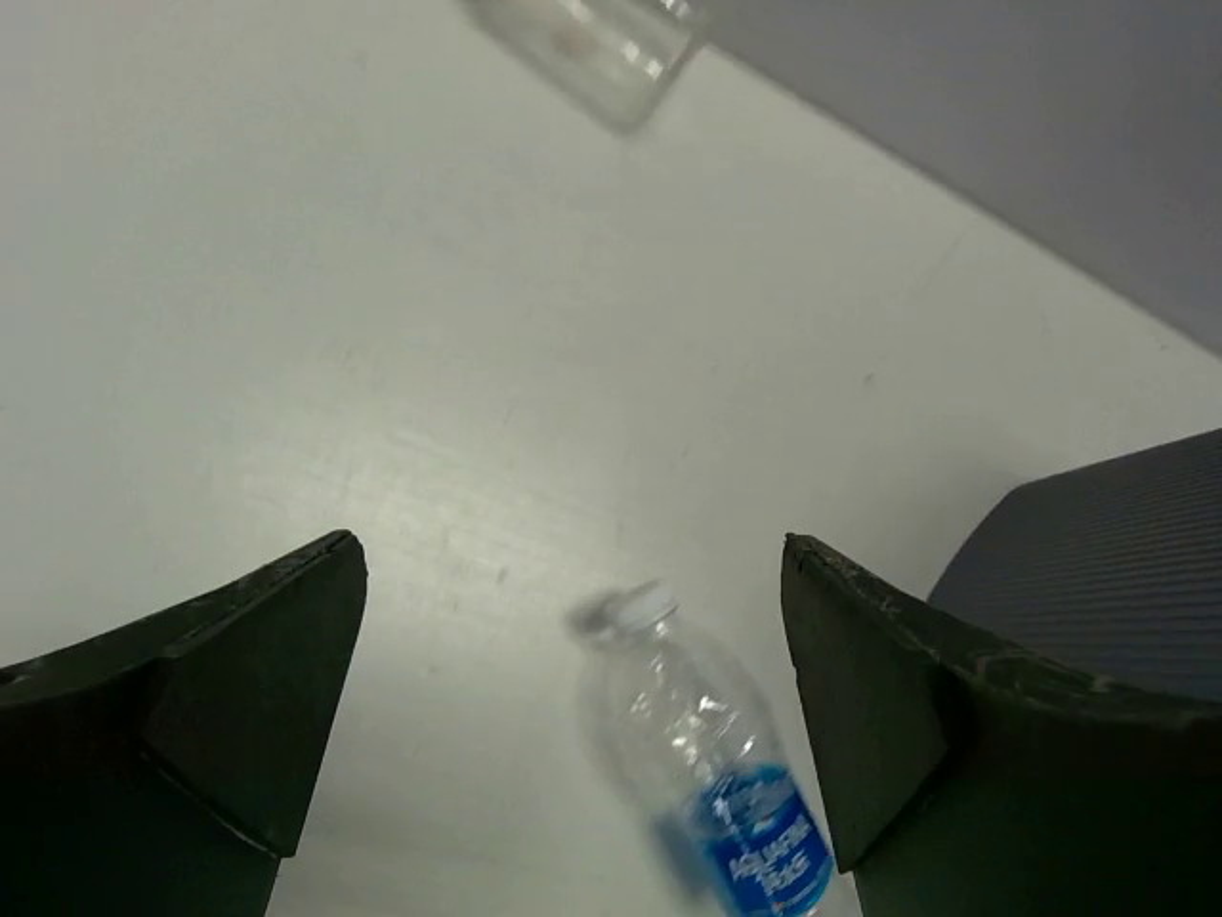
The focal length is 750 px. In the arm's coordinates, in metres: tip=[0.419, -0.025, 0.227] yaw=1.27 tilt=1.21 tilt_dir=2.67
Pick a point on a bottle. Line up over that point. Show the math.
Bottle: pixel (690, 736)
Going straight down, the gripper lands at: (398, 623)
Error right in the image: about 0.132 m
Error up in the image: about -0.048 m
Image right, in the arm's axes = (cos(yaw), sin(yaw)) = (cos(1.27), sin(1.27)) = (0.296, 0.955)
Image up, in the arm's axes = (-sin(yaw), cos(yaw)) = (-0.955, 0.296)
Move = error right * image right + error up * image up = 0.132 * (0.296, 0.955) + (-0.048) * (-0.955, 0.296) = (0.085, 0.112) m
Target = tip + move = (0.419, -0.025) + (0.085, 0.112) = (0.504, 0.087) m
Length of the move = sqrt(0.085^2 + 0.112^2) = 0.141 m
Lined up already (within 0.02 m)? 0.141 >= 0.02, so no
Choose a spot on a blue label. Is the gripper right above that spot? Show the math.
Blue label: pixel (760, 839)
Going straight down, the gripper lands at: (398, 623)
Error right in the image: about 0.147 m
Error up in the image: about -0.087 m
Image right, in the arm's axes = (cos(yaw), sin(yaw)) = (cos(1.27), sin(1.27)) = (0.296, 0.955)
Image up, in the arm's axes = (-sin(yaw), cos(yaw)) = (-0.955, 0.296)
Move = error right * image right + error up * image up = 0.147 * (0.296, 0.955) + (-0.087) * (-0.955, 0.296) = (0.127, 0.115) m
Target = tip + move = (0.419, -0.025) + (0.127, 0.115) = (0.546, 0.090) m
Length of the move = sqrt(0.127^2 + 0.115^2) = 0.171 m
Lined up (within 0.02 m)? 0.171 >= 0.02, so no
